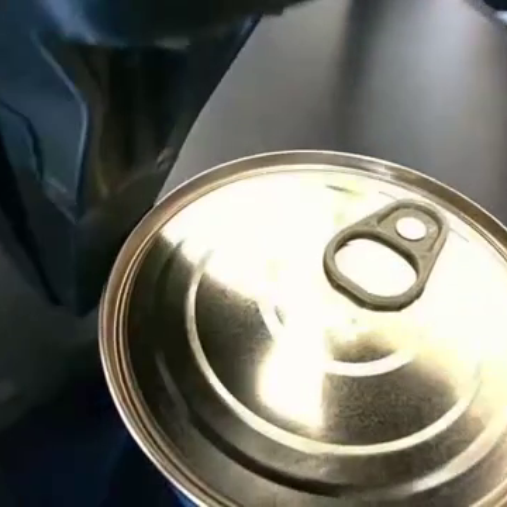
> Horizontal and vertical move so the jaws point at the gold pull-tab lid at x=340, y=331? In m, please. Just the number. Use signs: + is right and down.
(0.001, -0.013)
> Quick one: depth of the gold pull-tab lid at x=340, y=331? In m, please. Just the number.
0.085
